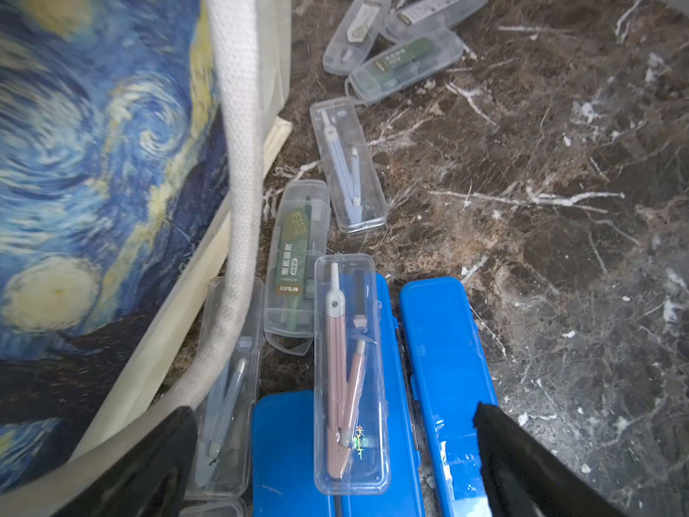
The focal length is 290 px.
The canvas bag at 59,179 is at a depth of 0.11m.
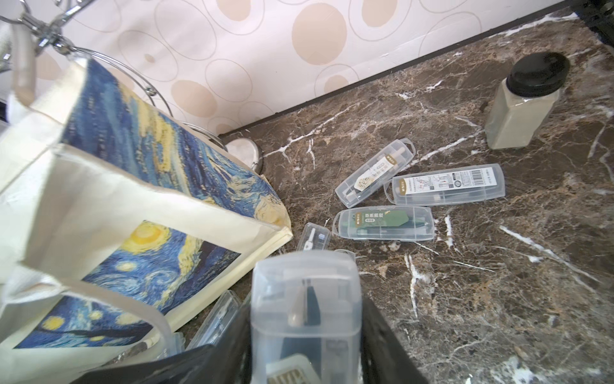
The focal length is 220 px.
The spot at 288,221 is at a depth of 0.38m.
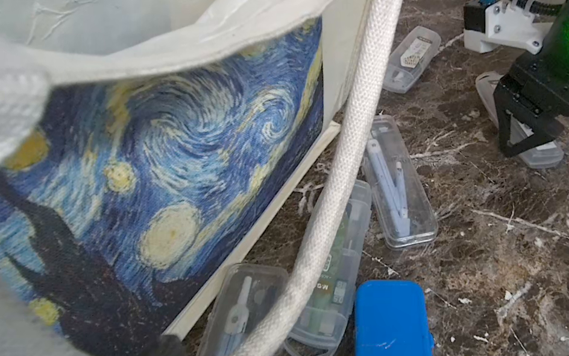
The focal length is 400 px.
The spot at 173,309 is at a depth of 0.24m.
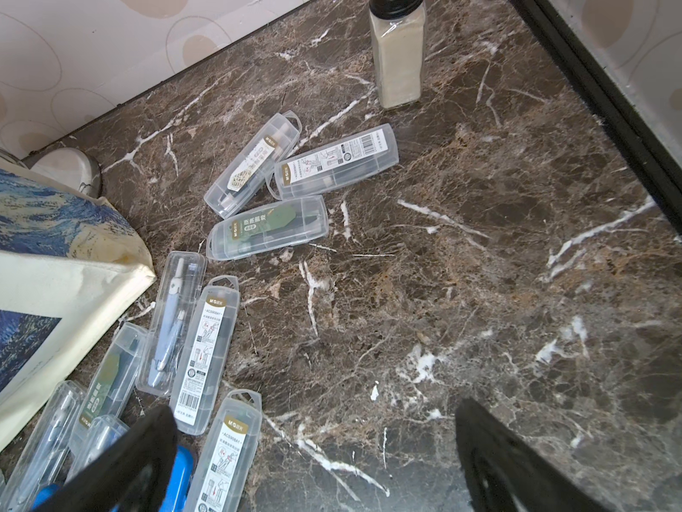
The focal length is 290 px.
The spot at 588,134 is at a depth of 0.27m.
